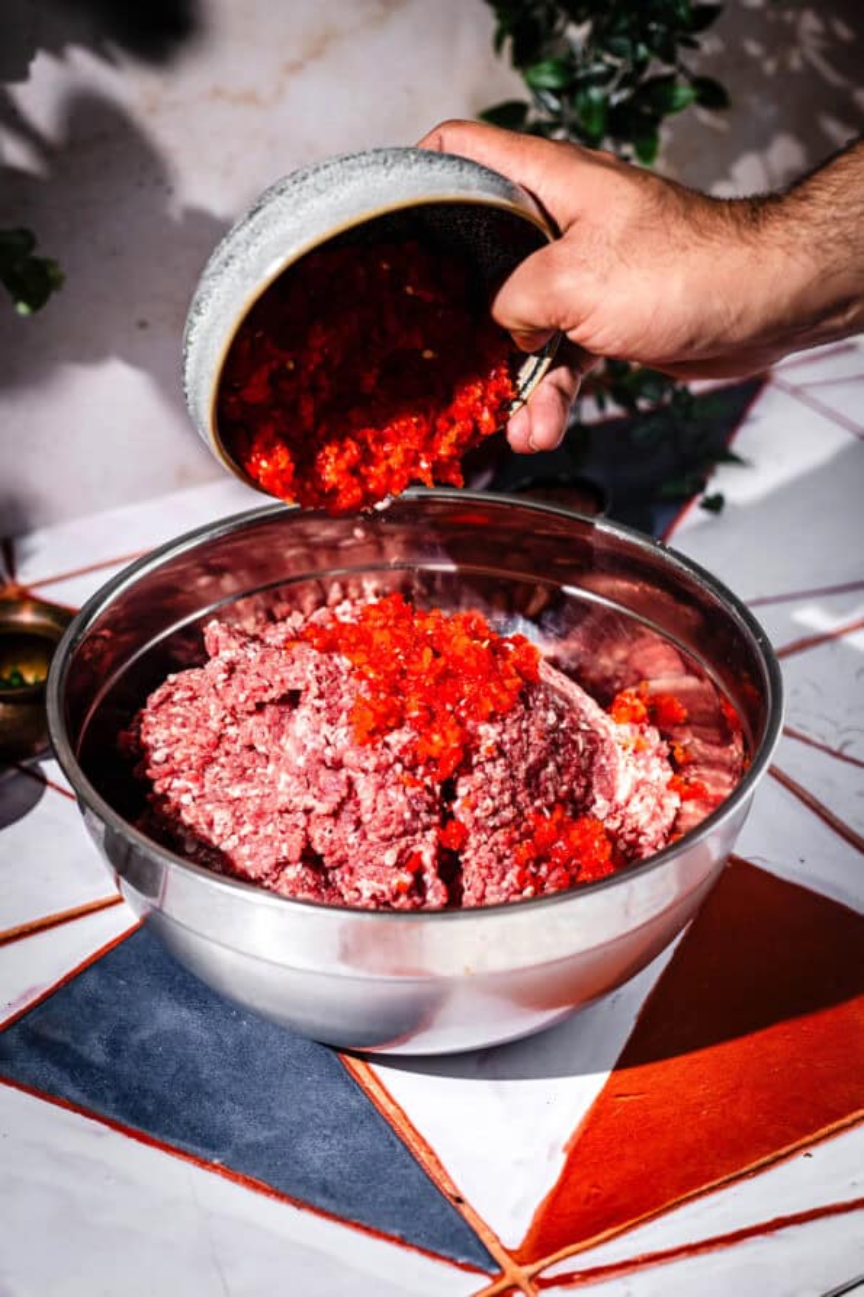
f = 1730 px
Q1. What is the true 3D distance from pixel x=160, y=1107 to the ground lamb meat near x=385, y=792 (m)? Roughly is fine.
A1. 0.15 m.

Q2. Tell me the distance from the viewpoint to pixel x=160, y=1107. Give it in m. Roughly is fine.
A2. 0.66 m.

Q3. What's the depth to the ground lamb meat (m)? Roughly is fine.
A3. 0.67 m.

